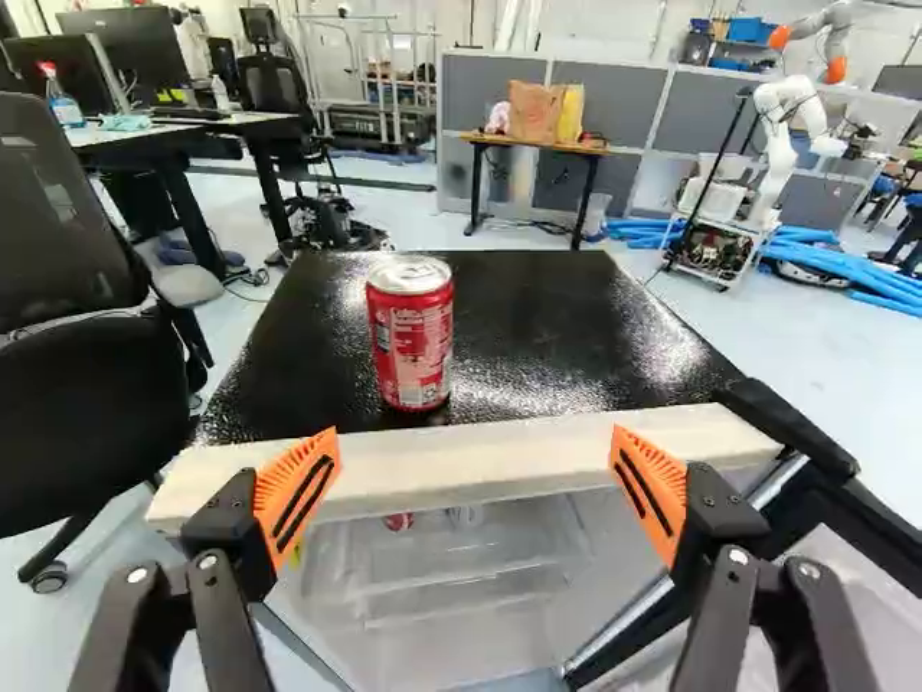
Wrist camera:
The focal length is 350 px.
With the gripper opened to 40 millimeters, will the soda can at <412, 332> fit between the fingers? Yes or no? no
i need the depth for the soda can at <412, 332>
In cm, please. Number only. 21.9
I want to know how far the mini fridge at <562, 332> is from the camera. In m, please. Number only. 0.368
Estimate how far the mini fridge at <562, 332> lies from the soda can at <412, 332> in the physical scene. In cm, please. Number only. 20.0
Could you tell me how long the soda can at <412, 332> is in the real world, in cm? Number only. 11.3
